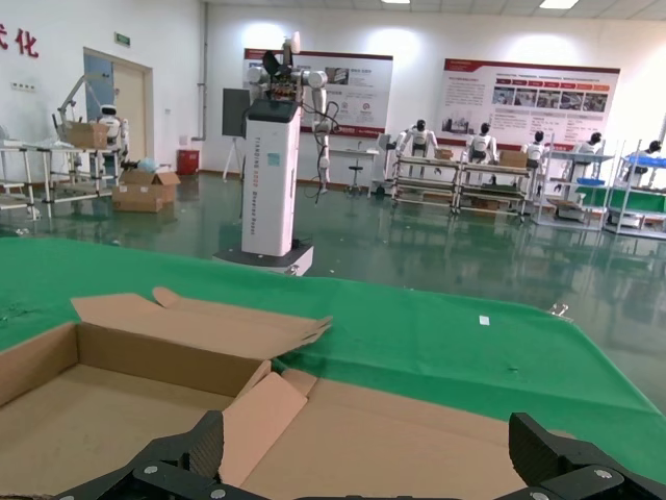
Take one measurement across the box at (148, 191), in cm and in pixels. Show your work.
Physical span: about 72.0 cm
Edges: (113, 190), (175, 192)
Span in the image = sqrt((175 - 113)^2 + (192 - 190)^2) = 62 px
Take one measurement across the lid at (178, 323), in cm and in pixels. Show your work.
Physical span: about 30.0 cm
Edges: (75, 308), (306, 343)
Span in the image = sqrt((306 - 75)^2 + (343 - 308)^2) = 234 px
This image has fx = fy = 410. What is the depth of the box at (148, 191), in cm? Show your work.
Distance from the camera = focal length * physical span / span in the image = 410 * 72.0 / 62 = 476.1 cm
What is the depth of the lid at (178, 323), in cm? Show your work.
Distance from the camera = focal length * physical span / span in the image = 410 * 30.0 / 234 = 52.6 cm
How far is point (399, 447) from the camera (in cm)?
39.0
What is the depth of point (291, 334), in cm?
59.2
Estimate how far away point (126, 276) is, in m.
0.765
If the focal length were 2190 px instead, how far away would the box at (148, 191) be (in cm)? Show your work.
Distance from the camera = focal length * physical span / span in the image = 2190 * 72.0 / 62 = 2543.2 cm
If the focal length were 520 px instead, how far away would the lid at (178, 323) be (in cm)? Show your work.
Distance from the camera = focal length * physical span / span in the image = 520 * 30.0 / 234 = 66.7 cm
